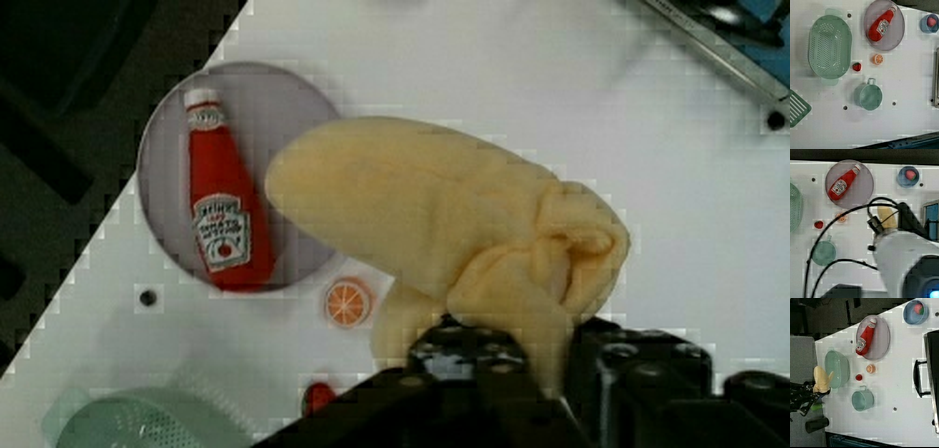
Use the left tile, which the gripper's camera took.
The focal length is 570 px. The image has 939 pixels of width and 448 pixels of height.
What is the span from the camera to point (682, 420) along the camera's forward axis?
0.315 ft

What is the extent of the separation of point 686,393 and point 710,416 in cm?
1.6

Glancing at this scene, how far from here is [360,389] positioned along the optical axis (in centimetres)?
10.5

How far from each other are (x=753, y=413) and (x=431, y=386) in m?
0.053

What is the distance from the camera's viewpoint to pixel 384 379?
108mm

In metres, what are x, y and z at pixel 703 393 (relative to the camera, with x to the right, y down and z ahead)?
(0.054, 0.032, 0.104)

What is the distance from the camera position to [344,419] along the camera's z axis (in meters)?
0.095

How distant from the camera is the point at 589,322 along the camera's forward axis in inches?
5.91

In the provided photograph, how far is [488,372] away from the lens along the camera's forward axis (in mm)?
112

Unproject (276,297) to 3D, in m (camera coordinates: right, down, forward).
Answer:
(-0.132, 0.084, 0.594)

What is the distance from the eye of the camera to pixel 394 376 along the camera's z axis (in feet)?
0.361

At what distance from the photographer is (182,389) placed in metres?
0.595

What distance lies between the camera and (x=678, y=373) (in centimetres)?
11.2

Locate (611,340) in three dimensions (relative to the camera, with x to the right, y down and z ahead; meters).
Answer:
(0.048, 0.029, 0.133)
